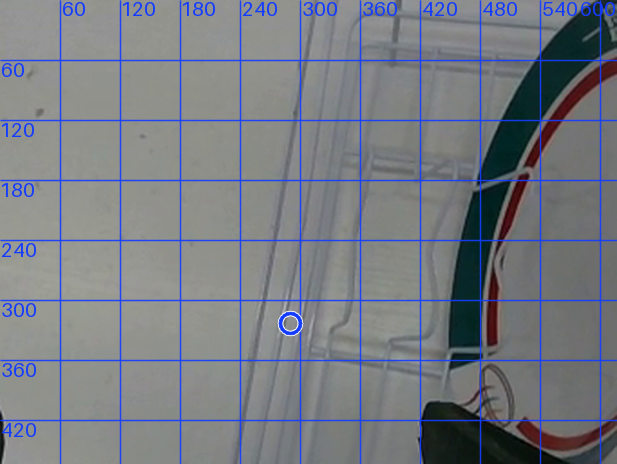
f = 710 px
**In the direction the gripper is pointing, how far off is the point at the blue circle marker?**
7.2 inches more.

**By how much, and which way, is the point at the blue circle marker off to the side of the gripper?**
About 1.8 inches to the right, I think.

